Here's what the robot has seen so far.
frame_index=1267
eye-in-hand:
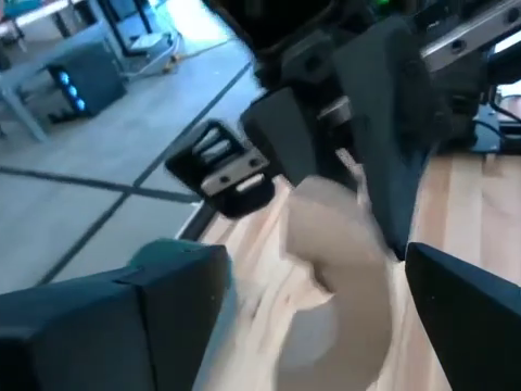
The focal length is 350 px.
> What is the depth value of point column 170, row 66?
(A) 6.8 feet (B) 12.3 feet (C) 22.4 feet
(B) 12.3 feet
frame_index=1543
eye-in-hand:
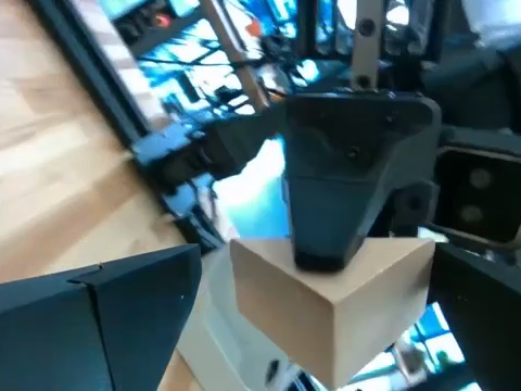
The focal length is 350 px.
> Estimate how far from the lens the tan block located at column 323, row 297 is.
0.3 feet
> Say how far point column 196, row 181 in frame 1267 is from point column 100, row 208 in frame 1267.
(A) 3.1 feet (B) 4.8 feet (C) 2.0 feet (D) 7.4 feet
(D) 7.4 feet
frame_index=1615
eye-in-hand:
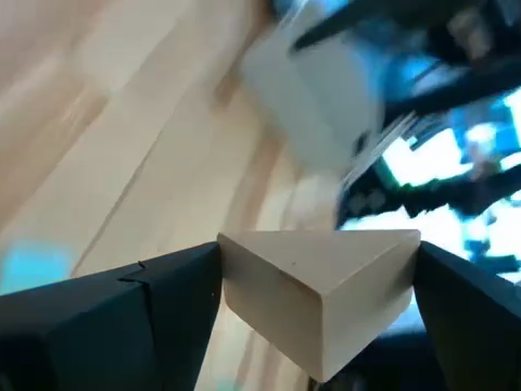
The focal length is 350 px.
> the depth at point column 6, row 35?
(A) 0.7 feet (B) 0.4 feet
(A) 0.7 feet
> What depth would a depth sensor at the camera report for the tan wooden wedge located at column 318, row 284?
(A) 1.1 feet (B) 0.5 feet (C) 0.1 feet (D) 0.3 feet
(D) 0.3 feet
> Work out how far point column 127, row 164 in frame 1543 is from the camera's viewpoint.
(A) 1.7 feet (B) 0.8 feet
(A) 1.7 feet
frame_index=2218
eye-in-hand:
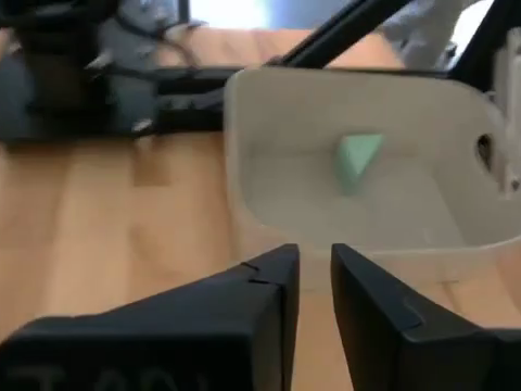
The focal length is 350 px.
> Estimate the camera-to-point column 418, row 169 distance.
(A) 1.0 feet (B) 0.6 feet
(A) 1.0 feet
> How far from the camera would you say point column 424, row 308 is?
0.2 feet
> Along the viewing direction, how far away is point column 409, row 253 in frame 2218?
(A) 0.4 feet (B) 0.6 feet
(B) 0.6 feet
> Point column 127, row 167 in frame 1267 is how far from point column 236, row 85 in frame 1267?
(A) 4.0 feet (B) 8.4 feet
(A) 4.0 feet
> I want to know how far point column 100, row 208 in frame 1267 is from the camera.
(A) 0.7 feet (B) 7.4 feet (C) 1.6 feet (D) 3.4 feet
(B) 7.4 feet
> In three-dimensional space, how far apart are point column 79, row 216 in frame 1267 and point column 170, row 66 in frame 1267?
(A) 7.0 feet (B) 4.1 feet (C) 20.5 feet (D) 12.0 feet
(A) 7.0 feet
